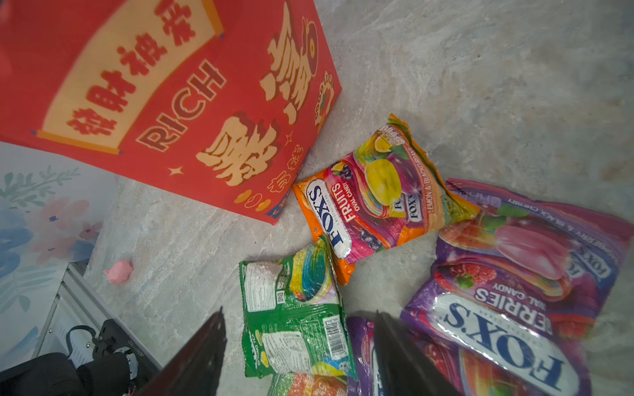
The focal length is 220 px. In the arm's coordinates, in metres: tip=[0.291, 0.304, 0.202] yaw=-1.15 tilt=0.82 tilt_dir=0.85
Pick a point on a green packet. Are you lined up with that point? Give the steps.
Green packet: pixel (296, 339)
Spot straight below the gripper: (362, 283)
Offset right in the picture ≈ -0.067 m
Offset up in the picture ≈ -0.050 m
Picture right, in the arm's axes = (cos(yaw), sin(yaw)) = (cos(-1.15), sin(-1.15)) = (0.408, -0.913)
Picture up, in the arm's axes = (-sin(yaw), cos(yaw)) = (0.913, 0.408)
Move = offset right · picture right + offset up · picture up = -0.067 · (0.408, -0.913) + (-0.050) · (0.913, 0.408) = (-0.073, 0.041) m
Target = tip + move = (0.291, 0.304) + (-0.073, 0.041) = (0.218, 0.345) m
Distance to move = √((-0.073)² + 0.041²) = 0.084 m
Lined up (within 0.02 m)? 0.084 ≥ 0.02, so no
